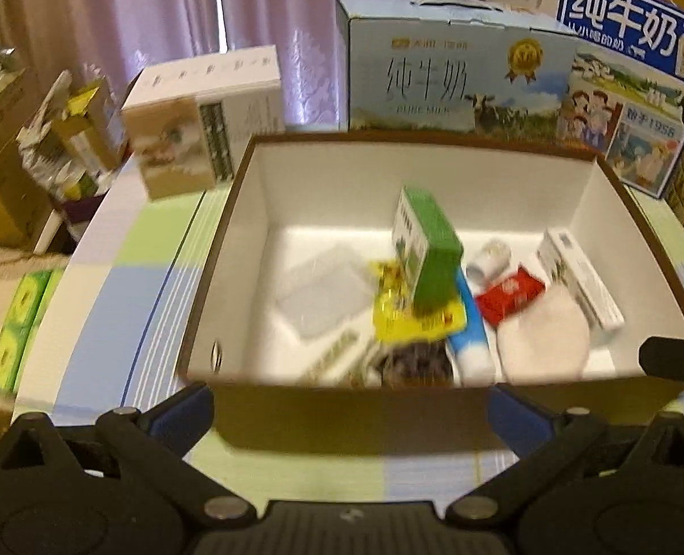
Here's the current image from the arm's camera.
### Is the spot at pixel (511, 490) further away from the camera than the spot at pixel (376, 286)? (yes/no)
No.

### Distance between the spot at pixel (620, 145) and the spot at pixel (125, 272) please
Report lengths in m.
About 0.646m.

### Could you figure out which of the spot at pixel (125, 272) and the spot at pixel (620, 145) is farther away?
The spot at pixel (620, 145).

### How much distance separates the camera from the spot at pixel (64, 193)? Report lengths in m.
About 0.857m.

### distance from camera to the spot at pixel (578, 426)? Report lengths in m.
About 0.082m.

